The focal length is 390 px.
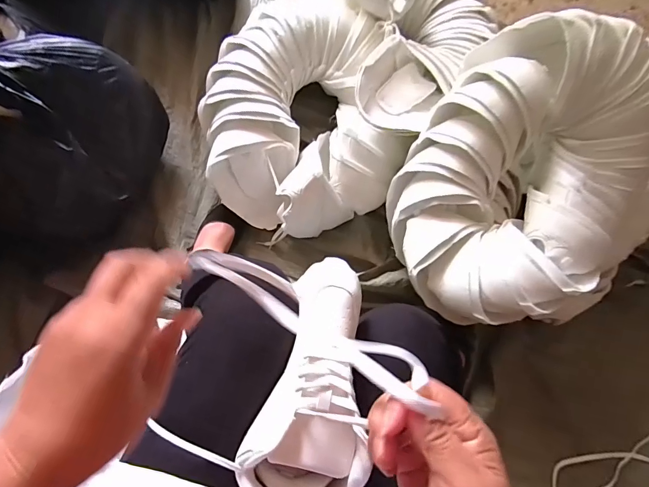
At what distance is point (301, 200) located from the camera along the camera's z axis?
0.782m

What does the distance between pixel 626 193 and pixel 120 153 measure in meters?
0.908

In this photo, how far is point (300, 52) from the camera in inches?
34.70

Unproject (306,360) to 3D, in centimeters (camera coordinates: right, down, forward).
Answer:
(-1.8, 10.7, 34.8)

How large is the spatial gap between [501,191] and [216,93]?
0.625 meters

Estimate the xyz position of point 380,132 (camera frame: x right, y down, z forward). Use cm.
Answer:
(11.0, -22.5, 84.4)

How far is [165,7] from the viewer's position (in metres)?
1.002

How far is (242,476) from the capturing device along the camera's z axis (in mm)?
325

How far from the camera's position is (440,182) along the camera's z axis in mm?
764

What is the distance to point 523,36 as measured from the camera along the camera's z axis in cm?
74.6

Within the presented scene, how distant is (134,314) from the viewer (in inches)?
8.44

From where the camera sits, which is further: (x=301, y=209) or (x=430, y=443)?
(x=301, y=209)

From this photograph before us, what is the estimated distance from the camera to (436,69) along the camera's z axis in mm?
838

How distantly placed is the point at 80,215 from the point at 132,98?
0.258 meters

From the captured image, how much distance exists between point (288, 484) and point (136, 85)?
78.0 cm

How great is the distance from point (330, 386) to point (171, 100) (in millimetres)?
877

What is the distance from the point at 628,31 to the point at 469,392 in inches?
26.72

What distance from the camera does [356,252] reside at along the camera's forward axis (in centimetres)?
88.7

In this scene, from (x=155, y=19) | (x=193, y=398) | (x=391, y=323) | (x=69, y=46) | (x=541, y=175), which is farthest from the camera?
(x=155, y=19)

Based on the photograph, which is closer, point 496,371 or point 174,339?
point 174,339

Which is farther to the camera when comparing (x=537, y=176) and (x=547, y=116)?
(x=537, y=176)

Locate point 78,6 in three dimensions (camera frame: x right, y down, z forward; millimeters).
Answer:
(-586, -560, 912)

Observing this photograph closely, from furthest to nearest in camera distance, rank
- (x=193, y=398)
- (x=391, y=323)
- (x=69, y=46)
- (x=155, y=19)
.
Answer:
1. (x=155, y=19)
2. (x=69, y=46)
3. (x=391, y=323)
4. (x=193, y=398)
